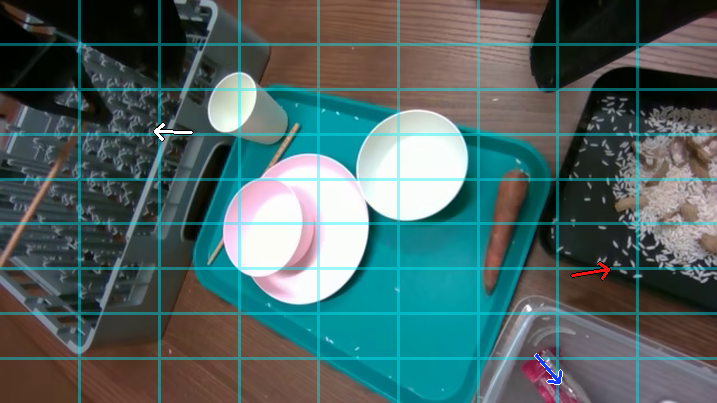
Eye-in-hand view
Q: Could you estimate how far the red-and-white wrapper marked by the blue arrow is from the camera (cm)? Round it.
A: The estimated depth of the red-and-white wrapper marked by the blue arrow from the camera is 30 centimeters.
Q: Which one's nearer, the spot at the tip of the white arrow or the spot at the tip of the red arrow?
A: The spot at the tip of the white arrow and the spot at the tip of the red arrow differ in depth, and the closer of them is the spot at the tip of the red arrow.
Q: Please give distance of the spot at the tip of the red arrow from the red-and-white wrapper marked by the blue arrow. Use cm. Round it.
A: The actual distance between the spot at the tip of the red arrow and the red-and-white wrapper marked by the blue arrow is close to 11 centimeters.
